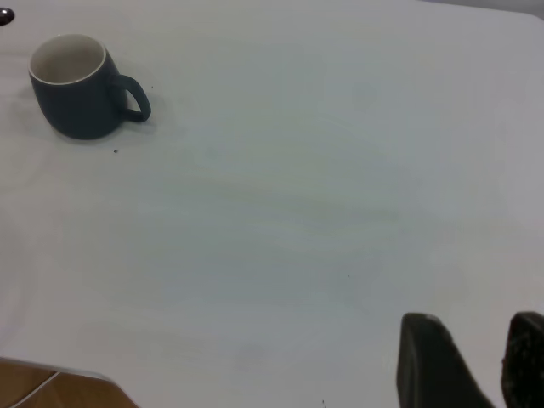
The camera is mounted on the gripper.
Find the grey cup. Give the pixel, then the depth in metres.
(77, 84), 0.50 m
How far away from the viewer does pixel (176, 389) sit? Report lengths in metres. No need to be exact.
0.44
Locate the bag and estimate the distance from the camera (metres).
Not in frame
